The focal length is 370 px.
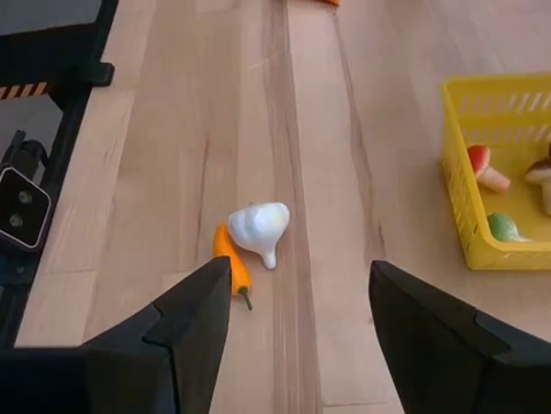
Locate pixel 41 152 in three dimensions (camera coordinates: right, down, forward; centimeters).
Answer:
(-18.1, -4.2, 28.6)

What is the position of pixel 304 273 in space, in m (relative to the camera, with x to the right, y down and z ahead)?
(0.018, 0.041, 0.230)

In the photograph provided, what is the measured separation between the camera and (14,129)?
1477 mm

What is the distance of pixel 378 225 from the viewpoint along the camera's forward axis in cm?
24.2

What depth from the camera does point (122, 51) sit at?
0.362 m

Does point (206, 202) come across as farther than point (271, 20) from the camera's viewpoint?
No

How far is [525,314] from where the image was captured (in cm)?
20.6

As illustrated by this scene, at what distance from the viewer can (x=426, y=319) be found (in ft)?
0.250

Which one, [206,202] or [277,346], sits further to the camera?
[206,202]

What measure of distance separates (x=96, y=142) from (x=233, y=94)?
0.119 meters

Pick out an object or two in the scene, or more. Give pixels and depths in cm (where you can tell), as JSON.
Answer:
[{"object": "white garlic bulb", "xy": [258, 228], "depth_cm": 21.4}, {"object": "orange pepper", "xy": [233, 260]}]

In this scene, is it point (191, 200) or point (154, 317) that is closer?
point (154, 317)

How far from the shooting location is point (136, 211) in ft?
0.870

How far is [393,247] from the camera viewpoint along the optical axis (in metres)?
0.233

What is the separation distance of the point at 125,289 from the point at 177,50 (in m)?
0.233

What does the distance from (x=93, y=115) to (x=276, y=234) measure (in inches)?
8.23

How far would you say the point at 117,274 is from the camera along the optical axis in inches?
9.51

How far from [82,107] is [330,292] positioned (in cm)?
26.6
